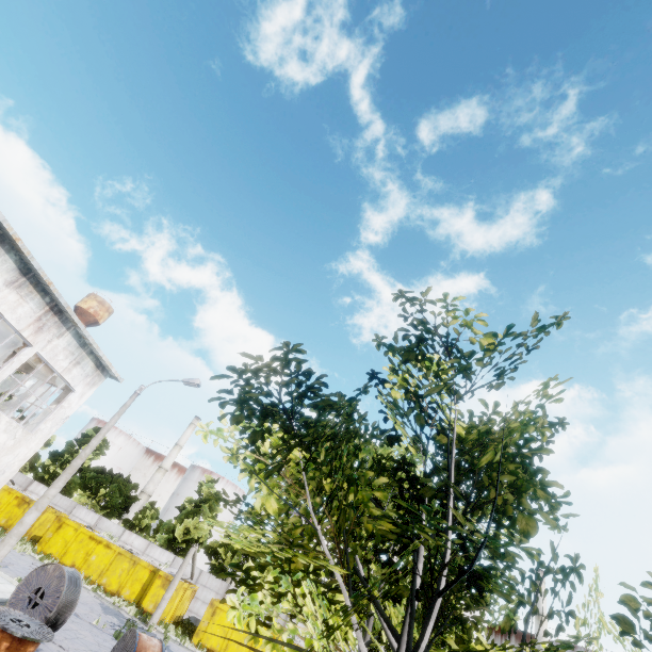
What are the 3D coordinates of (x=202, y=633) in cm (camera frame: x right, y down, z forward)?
(-844, 2114, 2337)

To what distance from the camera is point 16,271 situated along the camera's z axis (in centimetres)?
1352

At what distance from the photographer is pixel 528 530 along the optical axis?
3.30 meters

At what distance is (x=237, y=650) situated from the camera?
75.5 feet

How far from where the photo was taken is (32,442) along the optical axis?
16.7 metres

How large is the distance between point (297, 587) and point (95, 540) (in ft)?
103

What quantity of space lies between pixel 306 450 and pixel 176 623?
31.7 m

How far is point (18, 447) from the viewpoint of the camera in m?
16.1

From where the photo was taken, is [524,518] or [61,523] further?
[61,523]

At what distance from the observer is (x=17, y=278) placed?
44.8 ft

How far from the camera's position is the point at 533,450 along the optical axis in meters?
3.94

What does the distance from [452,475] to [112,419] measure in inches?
633

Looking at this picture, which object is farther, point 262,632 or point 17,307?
point 17,307

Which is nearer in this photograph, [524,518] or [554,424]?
[524,518]

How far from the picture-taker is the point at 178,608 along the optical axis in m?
25.6

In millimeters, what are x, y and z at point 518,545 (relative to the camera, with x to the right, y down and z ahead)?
(1461, 1673, 2609)

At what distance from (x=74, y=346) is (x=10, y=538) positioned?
27.7 feet

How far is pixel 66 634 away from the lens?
1382 centimetres

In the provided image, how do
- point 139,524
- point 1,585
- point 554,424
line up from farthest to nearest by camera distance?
point 139,524, point 1,585, point 554,424

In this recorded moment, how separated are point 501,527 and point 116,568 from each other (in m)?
30.8

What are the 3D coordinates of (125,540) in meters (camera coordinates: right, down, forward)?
(-19.20, 20.58, 32.44)

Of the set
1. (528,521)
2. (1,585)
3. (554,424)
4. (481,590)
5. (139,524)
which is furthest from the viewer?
(139,524)

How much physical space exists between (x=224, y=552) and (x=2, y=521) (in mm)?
19051
